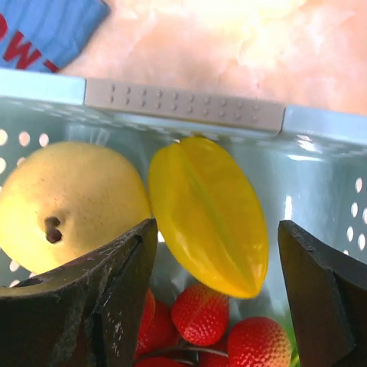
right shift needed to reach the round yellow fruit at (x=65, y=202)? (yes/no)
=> no
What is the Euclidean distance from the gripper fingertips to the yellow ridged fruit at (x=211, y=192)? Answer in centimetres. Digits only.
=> 1.8
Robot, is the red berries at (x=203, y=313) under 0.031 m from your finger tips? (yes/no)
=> no
